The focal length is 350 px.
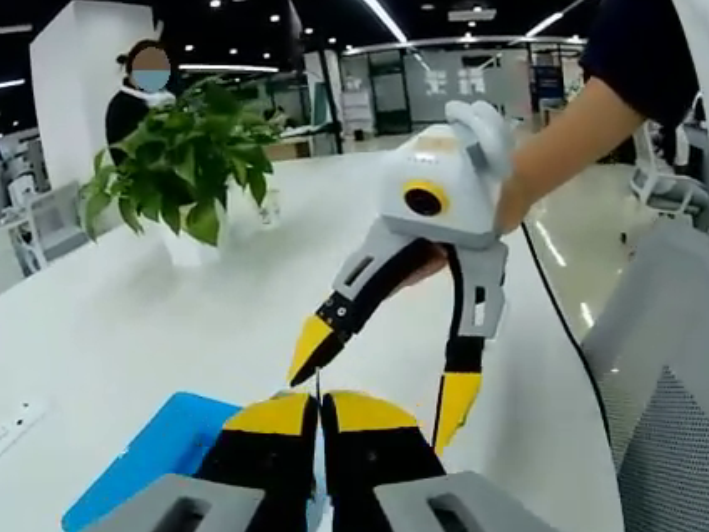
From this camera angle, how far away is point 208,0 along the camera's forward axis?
2.996 m

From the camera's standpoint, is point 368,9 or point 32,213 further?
point 368,9

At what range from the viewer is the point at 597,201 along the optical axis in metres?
3.034

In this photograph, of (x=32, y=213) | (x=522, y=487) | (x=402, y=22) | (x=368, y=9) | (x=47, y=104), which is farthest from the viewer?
(x=402, y=22)

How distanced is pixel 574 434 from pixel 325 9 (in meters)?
5.245

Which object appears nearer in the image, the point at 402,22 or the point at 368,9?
the point at 368,9

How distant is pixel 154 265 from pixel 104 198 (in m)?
0.221

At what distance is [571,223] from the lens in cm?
266.6

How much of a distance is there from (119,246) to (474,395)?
0.956 m

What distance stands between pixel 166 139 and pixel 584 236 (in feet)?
9.508

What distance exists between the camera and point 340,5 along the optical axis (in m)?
3.905

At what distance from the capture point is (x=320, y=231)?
0.731 metres

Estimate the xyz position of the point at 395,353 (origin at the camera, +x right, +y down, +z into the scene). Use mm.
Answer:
(45, 94, 369)

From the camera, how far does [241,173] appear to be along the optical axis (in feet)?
1.803

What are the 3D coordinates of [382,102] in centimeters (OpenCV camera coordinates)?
(49.0, -260.2, 525.1)

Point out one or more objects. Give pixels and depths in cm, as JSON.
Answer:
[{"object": "green potted plant", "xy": [184, 168], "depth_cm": 45.8}, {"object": "blue container", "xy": [142, 457], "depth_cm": 21.0}]

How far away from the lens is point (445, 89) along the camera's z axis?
506.2 centimetres

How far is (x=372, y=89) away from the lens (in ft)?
17.054
